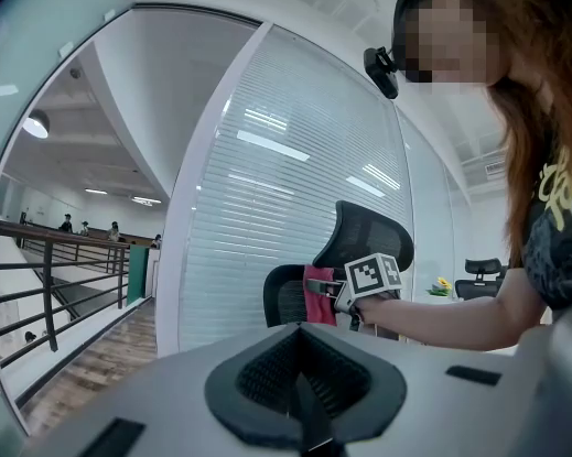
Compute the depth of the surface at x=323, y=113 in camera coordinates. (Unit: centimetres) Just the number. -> 66.2
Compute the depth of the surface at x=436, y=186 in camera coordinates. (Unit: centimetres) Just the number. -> 120.2
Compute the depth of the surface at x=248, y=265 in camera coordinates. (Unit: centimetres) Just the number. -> 42.5
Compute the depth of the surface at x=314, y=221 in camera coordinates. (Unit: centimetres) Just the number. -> 54.0
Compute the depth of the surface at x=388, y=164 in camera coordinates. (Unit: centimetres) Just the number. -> 82.7
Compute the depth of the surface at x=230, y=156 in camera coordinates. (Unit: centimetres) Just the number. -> 45.0
